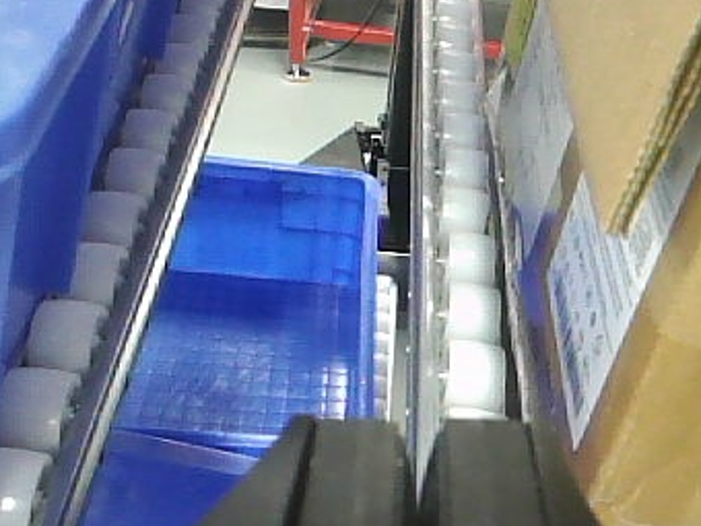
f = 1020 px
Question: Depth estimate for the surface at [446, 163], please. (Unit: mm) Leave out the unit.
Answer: 490

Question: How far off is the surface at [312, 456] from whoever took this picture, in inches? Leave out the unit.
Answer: 4.1

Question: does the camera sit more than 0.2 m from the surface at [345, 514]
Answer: No.

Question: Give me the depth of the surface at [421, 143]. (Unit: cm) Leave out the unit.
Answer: 51.1

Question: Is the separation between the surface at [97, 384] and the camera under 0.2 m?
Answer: No.

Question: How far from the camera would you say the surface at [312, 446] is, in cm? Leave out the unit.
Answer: 10.6

